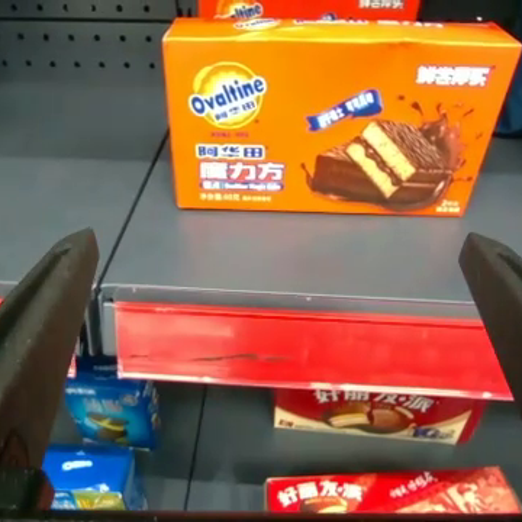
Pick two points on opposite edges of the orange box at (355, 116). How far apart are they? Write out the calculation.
Actual size ~ 18.3 cm
Edge pixels: (168, 111), (495, 120)
Size in the image = sqrt((495 - 168)**2 + (120 - 111)**2) = 327 px
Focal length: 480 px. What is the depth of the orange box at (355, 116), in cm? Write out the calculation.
Distance = focal length * actual size / size in the image = 480 * 18.3 / 327 = 26.9 cm
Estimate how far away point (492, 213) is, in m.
0.308
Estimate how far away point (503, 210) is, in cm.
31.0
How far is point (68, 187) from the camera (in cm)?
31.9
